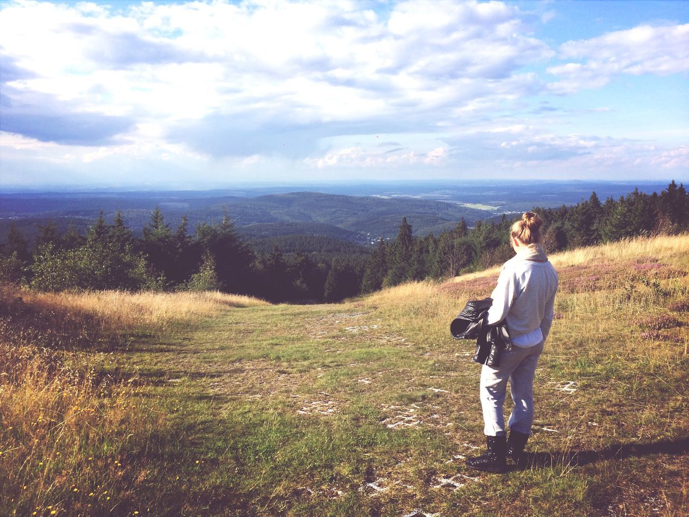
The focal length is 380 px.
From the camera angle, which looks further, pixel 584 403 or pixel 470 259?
pixel 470 259

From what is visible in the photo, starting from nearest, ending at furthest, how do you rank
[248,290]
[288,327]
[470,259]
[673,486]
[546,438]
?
[673,486]
[546,438]
[288,327]
[248,290]
[470,259]

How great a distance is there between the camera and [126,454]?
406 centimetres

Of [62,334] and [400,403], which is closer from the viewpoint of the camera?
[400,403]

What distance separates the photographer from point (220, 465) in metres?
4.03

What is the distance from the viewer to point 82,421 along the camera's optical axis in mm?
4457

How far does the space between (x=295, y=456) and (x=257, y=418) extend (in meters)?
1.23

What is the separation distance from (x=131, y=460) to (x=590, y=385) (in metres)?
5.98

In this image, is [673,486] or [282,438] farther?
[282,438]

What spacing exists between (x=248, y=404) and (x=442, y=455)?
120 inches

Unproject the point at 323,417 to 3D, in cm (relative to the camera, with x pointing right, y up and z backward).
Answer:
(-29, -220, -529)

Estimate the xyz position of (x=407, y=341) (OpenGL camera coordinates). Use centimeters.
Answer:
(157, -207, -962)

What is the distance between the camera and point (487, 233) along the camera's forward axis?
6994 cm

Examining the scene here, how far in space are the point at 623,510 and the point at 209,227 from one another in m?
52.9

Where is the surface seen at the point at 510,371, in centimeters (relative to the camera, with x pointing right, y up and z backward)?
(162, -110, -375)

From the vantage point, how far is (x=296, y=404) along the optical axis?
5812 mm

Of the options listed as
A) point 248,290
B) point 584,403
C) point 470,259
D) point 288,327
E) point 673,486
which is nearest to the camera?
point 673,486

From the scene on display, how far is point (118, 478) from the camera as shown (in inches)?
142

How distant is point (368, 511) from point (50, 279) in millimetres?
19618

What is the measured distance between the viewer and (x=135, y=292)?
19531 mm

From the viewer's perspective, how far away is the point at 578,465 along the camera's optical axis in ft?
12.2

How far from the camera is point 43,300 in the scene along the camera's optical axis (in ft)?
38.1

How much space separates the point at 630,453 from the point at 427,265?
68478mm
